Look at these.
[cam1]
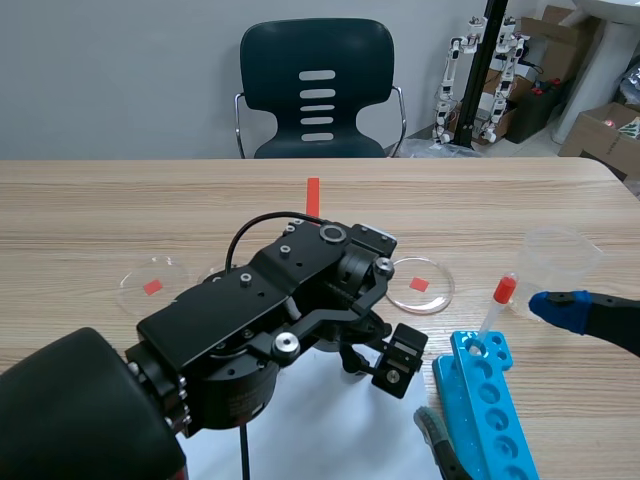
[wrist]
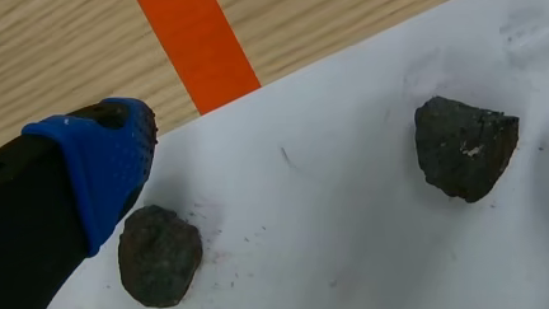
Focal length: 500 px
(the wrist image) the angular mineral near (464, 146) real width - 2.3 cm
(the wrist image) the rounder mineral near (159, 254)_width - 2.3 cm
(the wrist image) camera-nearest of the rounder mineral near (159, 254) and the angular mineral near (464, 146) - the angular mineral
